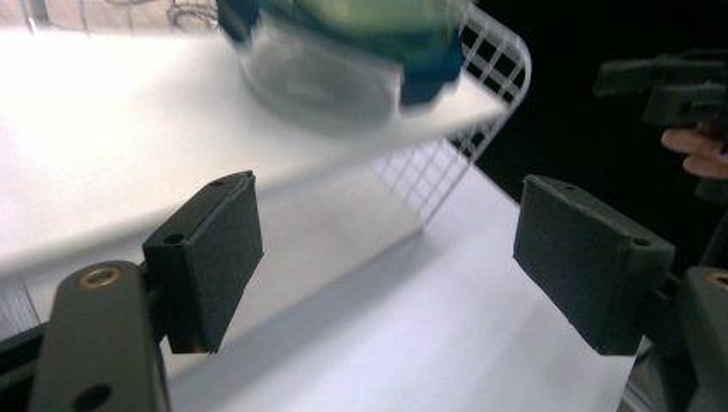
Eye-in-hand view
Operator: What is the direct line distance between the spot at (237,43) and the container at (344,52)? Use centimetres.
Robot: roughly 5.6 cm
Operator: If you measured straight from the spot at (407,121) to the spot at (423,335) with a ruler, what would you get? Use centimetres.
Robot: roughly 23.9 cm
Operator: Compute the depth of the container at (344,52) in camera coordinates. Use centimetres.
Robot: roughly 18.1 cm
